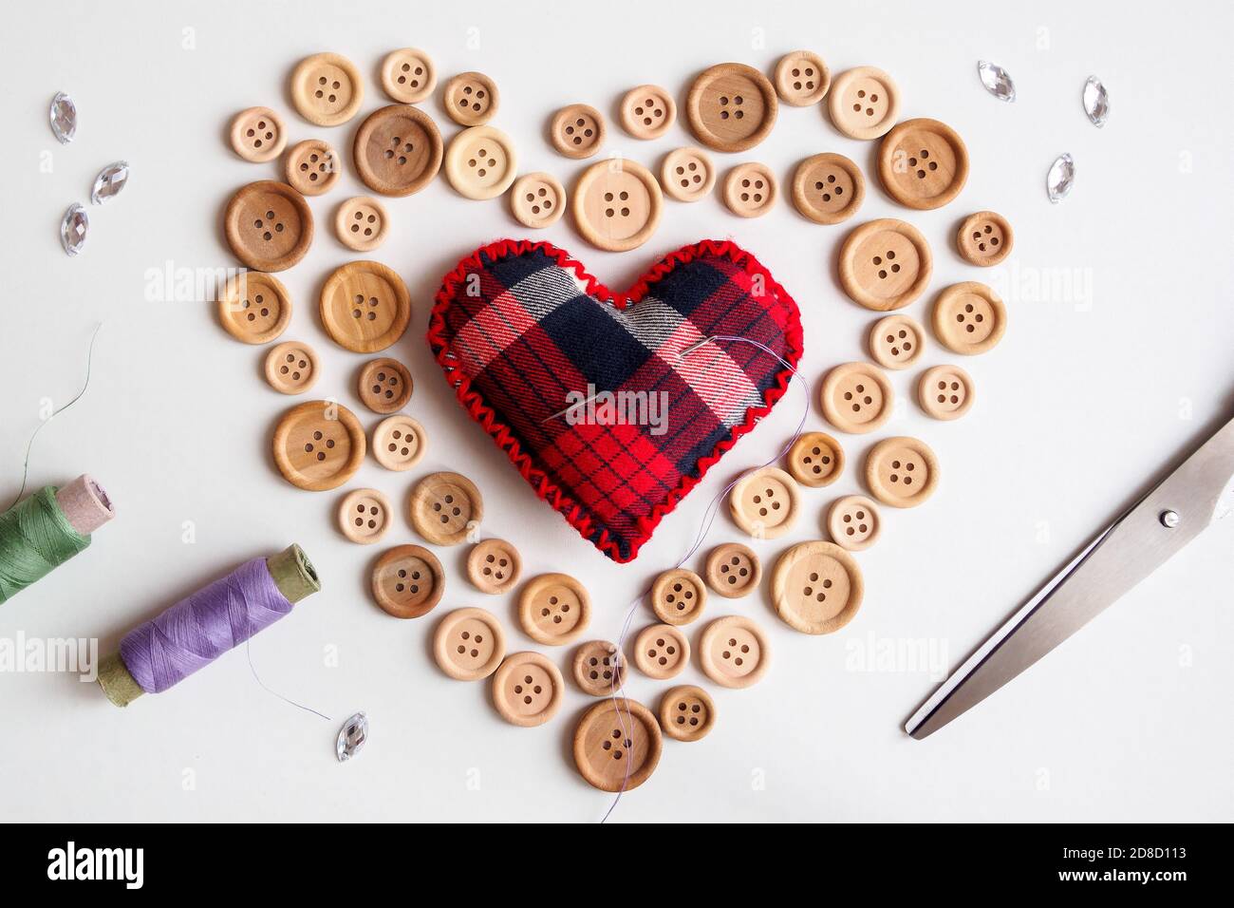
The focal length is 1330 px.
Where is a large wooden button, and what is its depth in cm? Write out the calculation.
Position in the image: (924, 163)
Edge pixels: (883, 143), (963, 183)
Size in pixels = sqrt((963 - 883)^2 + (183 - 143)^2) = 89 px
Actual size: about 2.5 cm
Depth = focal length * actual size / size in pixels = 1330 * 2.5 / 89 = 37.4 cm
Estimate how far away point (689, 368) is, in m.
0.343
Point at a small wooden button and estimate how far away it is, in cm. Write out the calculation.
Position in the image: (815, 587)
Edge pixels: (785, 553), (848, 621)
Size in pixels = sqrt((848 - 785)^2 + (621 - 553)^2) = 93 px
Actual size: about 2.6 cm
Depth = focal length * actual size / size in pixels = 1330 * 2.6 / 93 = 37.2 cm
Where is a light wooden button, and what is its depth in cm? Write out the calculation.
Position in the image: (319, 444)
Edge pixels: (279, 468), (359, 422)
Size in pixels = sqrt((359 - 279)^2 + (468 - 422)^2) = 92 px
Actual size: about 2.5 cm
Depth = focal length * actual size / size in pixels = 1330 * 2.5 / 92 = 36.1 cm
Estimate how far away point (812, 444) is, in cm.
36.4
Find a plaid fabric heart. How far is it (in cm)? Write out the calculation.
Position in the image: (613, 373)
Edge pixels: (439, 362), (788, 381)
Size in pixels = sqrt((788 - 439)^2 + (381 - 362)^2) = 350 px
Actual size: about 9.0 cm
Depth = focal length * actual size / size in pixels = 1330 * 9.0 / 350 = 34.2 cm
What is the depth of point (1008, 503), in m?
0.370
